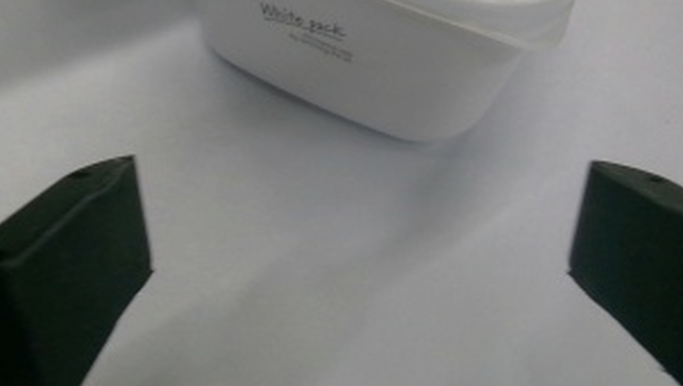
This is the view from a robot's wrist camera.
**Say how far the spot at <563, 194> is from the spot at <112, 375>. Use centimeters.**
14.3 centimeters

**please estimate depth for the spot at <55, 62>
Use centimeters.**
16.0 centimeters

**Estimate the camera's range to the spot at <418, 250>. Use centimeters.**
14.5 centimeters

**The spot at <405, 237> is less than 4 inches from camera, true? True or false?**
False

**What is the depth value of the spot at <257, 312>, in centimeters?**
12.9 centimeters

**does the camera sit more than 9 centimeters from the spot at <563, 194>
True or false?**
True

